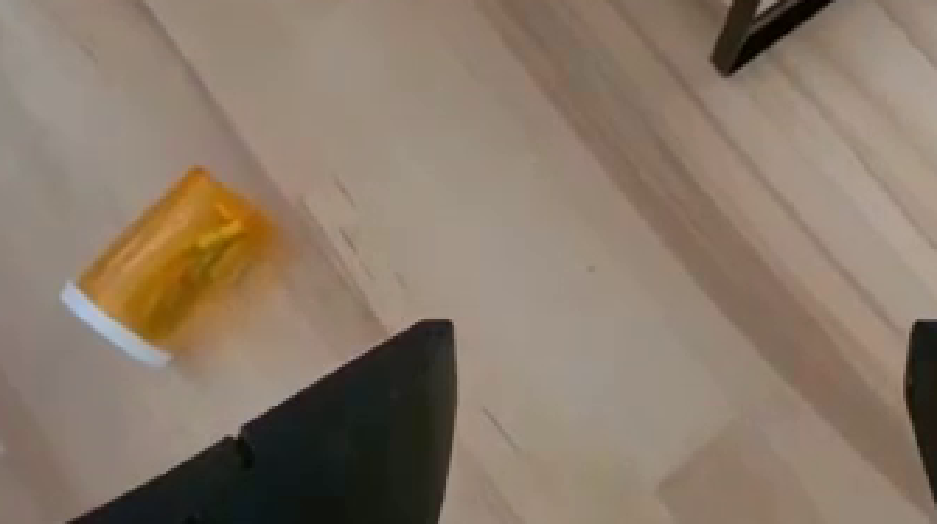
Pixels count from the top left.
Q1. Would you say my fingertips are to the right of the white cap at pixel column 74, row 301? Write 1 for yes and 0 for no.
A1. 1

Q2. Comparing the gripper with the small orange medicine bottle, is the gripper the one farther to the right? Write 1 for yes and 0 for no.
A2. 1

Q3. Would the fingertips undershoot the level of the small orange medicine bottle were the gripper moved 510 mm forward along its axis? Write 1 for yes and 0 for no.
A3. 0

